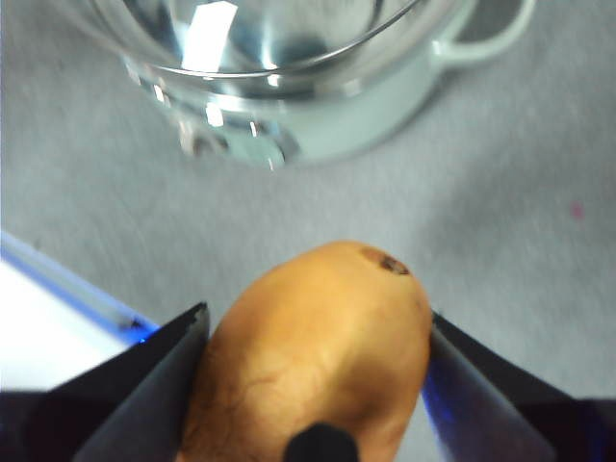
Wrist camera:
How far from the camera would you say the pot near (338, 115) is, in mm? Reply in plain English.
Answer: Estimated at 258 millimeters.
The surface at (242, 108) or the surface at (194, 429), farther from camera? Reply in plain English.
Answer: Probably the surface at (242, 108).
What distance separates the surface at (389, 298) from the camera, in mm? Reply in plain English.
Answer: I'd estimate 102 millimeters.
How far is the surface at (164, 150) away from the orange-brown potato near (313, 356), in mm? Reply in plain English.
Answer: They're about 333 millimeters apart.
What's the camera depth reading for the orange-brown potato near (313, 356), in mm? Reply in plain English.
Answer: That's 91 millimeters.
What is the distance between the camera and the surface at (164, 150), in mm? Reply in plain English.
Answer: 381 millimeters or so.
